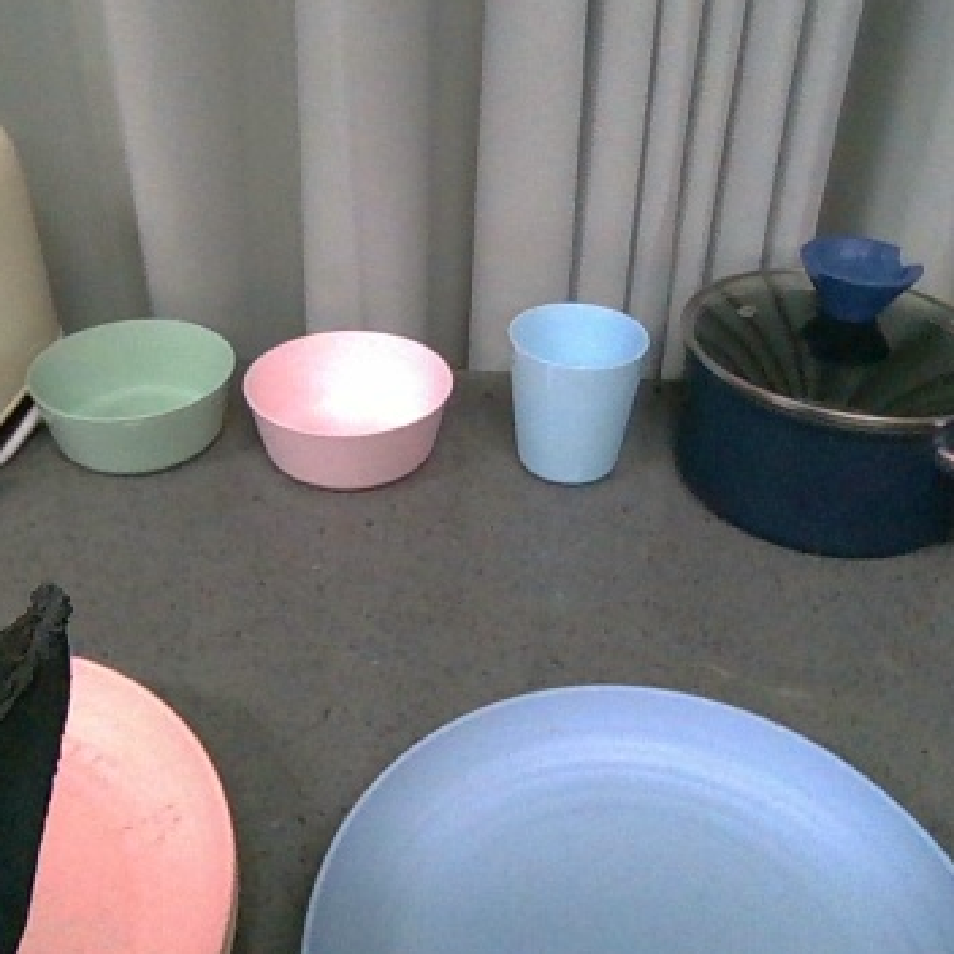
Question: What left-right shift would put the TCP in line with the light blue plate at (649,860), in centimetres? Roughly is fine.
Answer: right: 7

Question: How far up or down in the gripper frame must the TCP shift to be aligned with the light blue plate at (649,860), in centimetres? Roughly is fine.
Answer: down: 27

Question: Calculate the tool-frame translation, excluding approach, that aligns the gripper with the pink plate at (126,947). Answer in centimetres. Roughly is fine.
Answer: left: 10, then down: 26

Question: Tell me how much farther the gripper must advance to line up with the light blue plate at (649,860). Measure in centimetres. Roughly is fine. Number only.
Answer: 18

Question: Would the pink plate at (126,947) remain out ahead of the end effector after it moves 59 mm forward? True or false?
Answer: true

